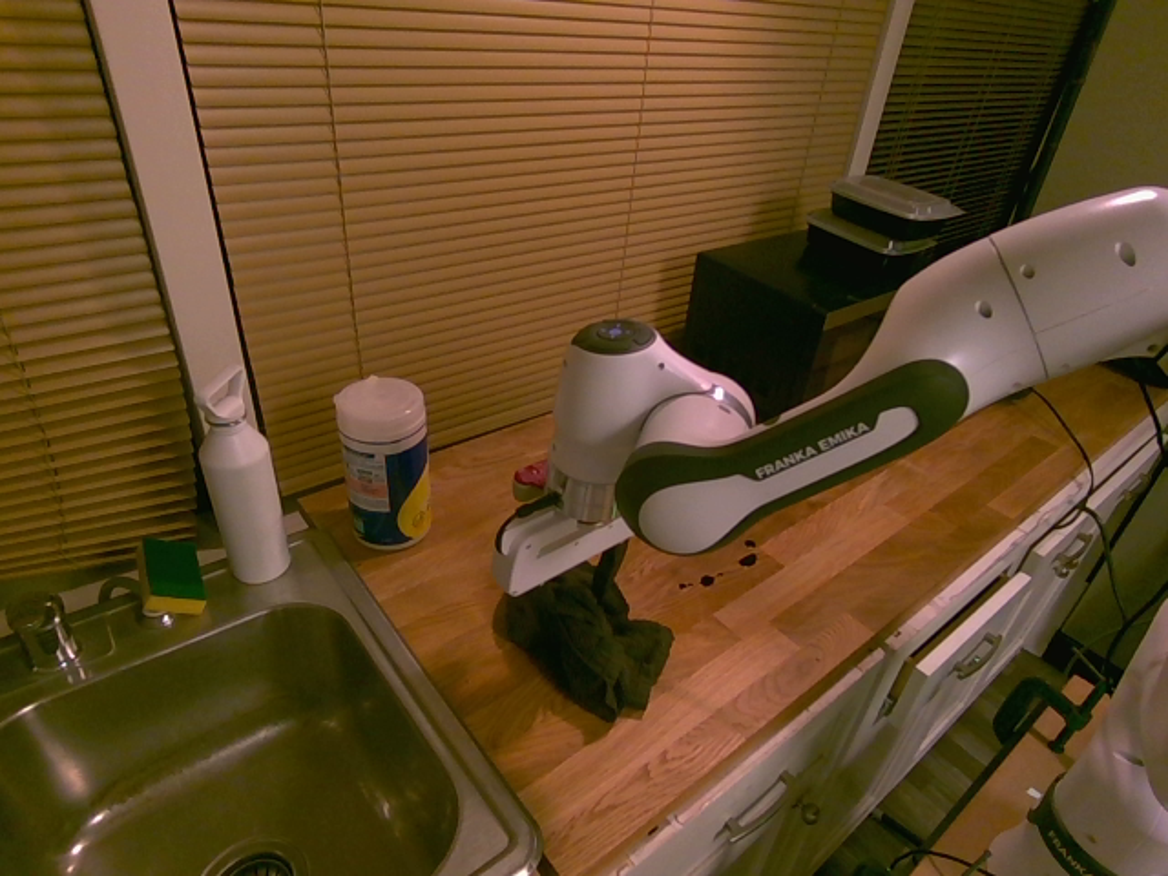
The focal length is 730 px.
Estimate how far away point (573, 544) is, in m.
0.71
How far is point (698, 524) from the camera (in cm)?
53.7
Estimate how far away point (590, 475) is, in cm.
64.8
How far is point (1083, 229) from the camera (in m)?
0.46
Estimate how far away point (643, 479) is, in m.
0.54
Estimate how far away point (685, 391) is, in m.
0.61
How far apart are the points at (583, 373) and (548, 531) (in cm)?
16.1
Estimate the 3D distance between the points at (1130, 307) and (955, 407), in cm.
11.5
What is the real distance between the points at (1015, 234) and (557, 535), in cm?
43.5
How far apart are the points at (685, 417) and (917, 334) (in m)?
0.18
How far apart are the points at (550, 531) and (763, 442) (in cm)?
24.2
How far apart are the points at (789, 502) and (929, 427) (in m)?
0.11
